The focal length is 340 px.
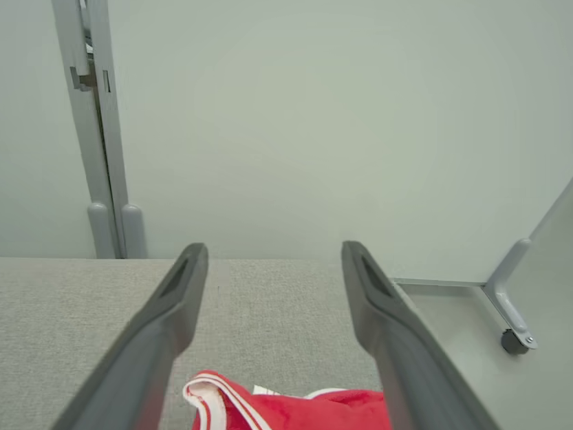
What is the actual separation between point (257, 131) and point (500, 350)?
2.881 ft

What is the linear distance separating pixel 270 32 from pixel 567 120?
666mm

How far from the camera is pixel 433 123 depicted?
70.9 cm

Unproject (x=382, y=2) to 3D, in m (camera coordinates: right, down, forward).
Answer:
(0.157, -0.348, 0.569)

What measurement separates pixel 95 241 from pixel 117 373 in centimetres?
77.2

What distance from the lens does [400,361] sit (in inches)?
2.84

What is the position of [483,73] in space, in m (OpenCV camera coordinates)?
(0.374, -0.268, 0.669)

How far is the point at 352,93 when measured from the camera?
64.5 centimetres

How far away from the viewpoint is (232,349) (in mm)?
323

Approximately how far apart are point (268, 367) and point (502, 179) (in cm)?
75.8

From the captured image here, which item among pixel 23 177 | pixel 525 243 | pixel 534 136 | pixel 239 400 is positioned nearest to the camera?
pixel 239 400

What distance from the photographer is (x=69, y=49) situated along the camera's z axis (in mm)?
519

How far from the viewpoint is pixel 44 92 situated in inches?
21.39

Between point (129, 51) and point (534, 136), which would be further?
point (534, 136)

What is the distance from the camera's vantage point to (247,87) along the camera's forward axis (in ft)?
1.982

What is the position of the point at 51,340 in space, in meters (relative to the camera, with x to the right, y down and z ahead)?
(-0.216, 0.116, 0.290)

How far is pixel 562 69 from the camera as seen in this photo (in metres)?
0.690

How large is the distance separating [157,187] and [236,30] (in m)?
0.334

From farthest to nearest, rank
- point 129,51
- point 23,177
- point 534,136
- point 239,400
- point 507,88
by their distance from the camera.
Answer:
point 534,136
point 507,88
point 23,177
point 129,51
point 239,400

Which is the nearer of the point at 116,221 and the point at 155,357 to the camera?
the point at 155,357

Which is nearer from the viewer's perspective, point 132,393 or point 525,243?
point 132,393

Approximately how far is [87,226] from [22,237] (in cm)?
14.0

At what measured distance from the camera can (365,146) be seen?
71.1 centimetres
